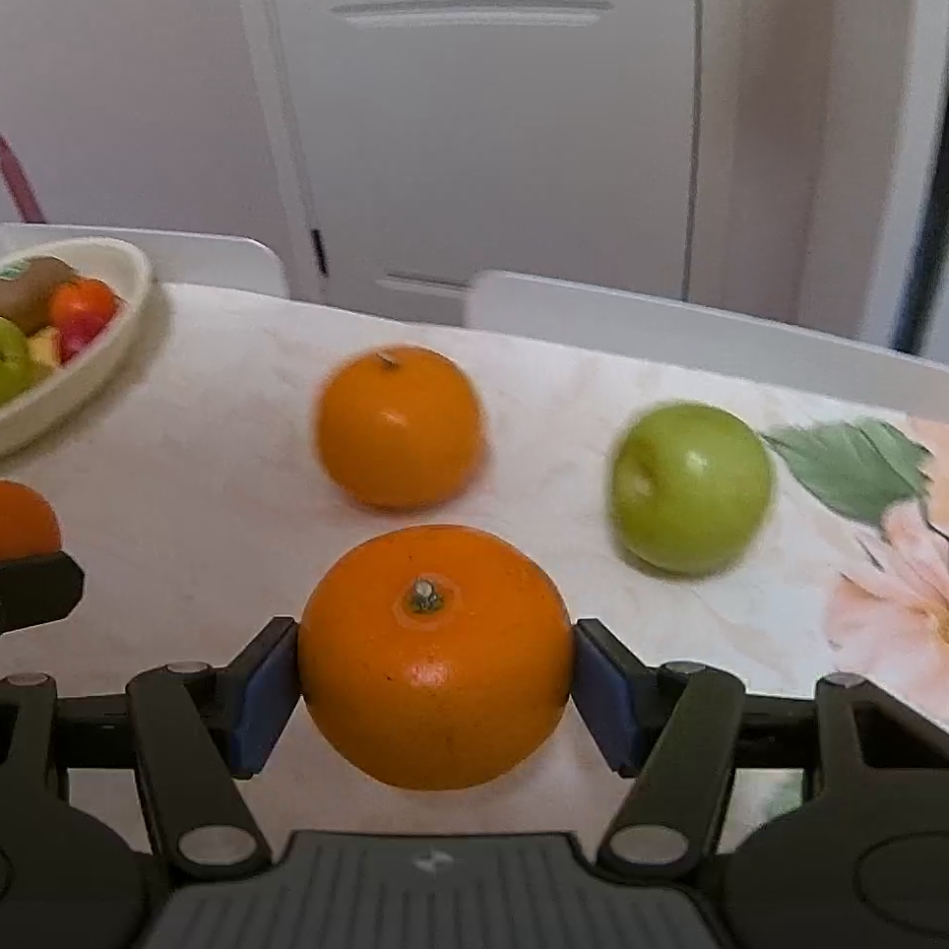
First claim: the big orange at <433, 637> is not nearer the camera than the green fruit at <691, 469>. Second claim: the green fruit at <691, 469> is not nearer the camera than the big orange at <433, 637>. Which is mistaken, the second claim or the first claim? the first claim
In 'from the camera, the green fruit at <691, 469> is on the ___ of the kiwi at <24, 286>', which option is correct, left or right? right
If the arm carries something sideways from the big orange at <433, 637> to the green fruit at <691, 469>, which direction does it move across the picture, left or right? right
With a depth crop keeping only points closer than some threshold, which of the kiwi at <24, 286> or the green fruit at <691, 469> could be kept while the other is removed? the green fruit
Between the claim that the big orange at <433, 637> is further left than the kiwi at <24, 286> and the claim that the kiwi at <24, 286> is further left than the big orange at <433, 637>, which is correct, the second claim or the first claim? the second claim
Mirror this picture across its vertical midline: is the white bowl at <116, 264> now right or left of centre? right
